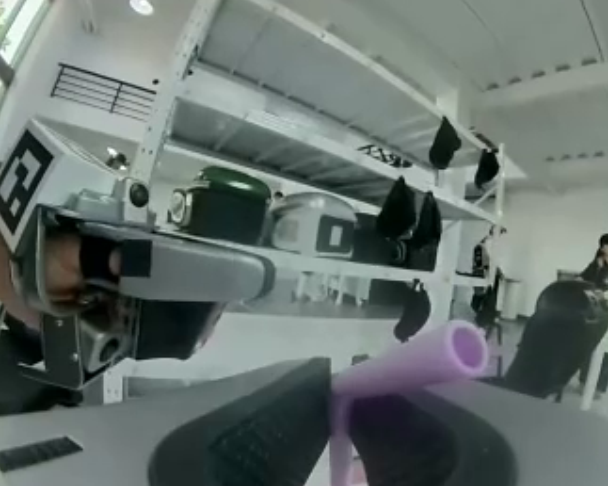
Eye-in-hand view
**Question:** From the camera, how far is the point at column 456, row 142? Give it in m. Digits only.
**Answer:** 1.180

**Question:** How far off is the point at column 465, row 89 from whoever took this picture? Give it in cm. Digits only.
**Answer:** 209.7

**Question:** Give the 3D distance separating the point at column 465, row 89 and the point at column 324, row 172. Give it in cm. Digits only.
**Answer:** 186.8

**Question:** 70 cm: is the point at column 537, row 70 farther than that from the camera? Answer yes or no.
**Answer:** yes

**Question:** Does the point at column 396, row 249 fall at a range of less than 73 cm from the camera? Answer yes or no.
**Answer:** no

